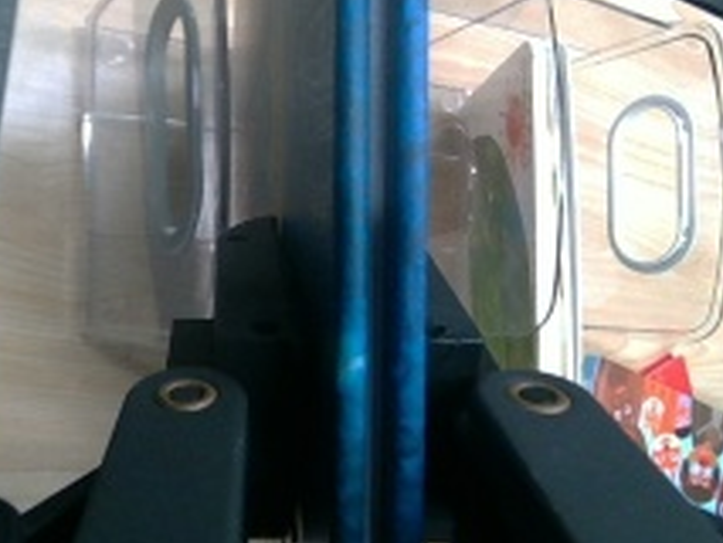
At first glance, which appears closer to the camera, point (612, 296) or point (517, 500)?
point (517, 500)

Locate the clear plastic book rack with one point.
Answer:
(178,120)

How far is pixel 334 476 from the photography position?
0.073 meters

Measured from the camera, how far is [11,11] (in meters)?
0.894

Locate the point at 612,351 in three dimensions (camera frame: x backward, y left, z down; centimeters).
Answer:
(-52.7, -16.5, 5.3)

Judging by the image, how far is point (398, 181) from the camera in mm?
71

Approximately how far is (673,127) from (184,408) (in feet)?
1.120

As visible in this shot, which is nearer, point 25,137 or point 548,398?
point 548,398

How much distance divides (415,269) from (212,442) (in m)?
0.025

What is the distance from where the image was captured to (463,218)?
1.189 ft

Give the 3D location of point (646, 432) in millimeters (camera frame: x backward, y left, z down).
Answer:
(-510, -180, 104)

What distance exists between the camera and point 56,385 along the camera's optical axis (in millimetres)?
313

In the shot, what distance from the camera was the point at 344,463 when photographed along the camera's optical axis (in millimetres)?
72

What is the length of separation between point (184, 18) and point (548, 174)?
0.516ft

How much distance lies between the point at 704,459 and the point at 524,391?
1.715ft

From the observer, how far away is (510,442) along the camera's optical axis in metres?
0.072

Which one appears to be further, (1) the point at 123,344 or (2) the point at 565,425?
(1) the point at 123,344

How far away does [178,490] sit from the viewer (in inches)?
2.41
